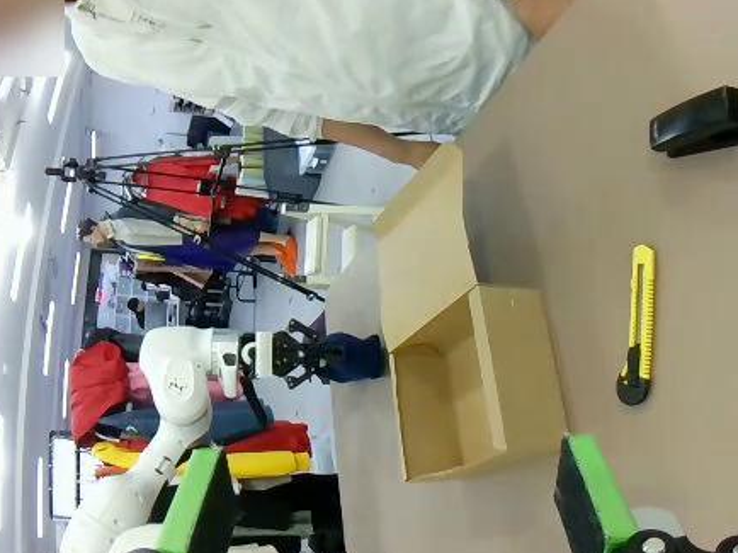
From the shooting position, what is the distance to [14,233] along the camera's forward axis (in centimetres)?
513.2

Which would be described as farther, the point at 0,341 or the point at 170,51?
the point at 0,341

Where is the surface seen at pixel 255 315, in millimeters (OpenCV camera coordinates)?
(-1017, 351, 5485)

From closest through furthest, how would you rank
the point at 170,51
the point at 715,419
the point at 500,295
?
the point at 715,419, the point at 500,295, the point at 170,51

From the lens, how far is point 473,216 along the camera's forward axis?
2.712 ft

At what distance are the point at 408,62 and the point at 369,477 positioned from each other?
716 mm

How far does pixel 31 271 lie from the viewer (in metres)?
5.69

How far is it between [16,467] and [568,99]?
6.28 m

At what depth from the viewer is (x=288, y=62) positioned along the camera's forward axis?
2.563 feet

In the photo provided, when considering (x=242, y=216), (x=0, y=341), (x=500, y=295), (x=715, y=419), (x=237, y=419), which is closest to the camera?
(x=715, y=419)

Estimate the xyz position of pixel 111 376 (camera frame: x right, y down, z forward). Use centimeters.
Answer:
(-94.6, 36.6, 211.3)

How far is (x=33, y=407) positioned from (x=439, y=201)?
21.239ft

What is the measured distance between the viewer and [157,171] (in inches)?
146.66

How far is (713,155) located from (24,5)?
74.7cm

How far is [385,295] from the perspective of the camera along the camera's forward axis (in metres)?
0.88

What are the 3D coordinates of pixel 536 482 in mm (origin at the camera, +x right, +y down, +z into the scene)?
(189, 234, 657)

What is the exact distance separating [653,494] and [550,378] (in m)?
0.18

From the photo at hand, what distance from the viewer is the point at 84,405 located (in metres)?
2.08

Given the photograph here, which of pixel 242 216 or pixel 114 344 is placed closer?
pixel 114 344

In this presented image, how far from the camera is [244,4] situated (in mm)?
711

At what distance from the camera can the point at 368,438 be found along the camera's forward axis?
111.0 centimetres

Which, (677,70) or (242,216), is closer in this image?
(677,70)

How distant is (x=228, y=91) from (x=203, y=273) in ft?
15.18
